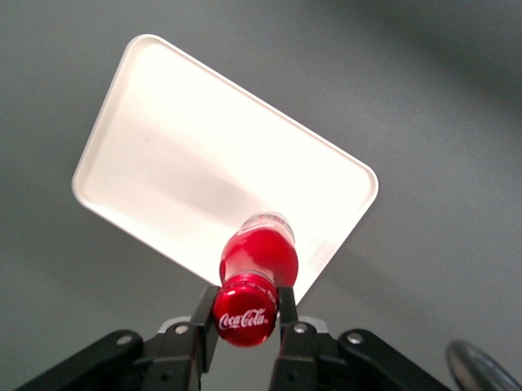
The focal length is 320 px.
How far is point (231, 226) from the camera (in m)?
0.436
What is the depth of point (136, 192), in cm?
43.6
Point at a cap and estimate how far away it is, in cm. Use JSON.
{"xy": [245, 305], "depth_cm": 12.4}
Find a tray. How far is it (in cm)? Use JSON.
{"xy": [188, 155], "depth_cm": 41.5}
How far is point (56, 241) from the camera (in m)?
0.469
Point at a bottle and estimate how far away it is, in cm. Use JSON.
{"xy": [250, 273], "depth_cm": 13.5}
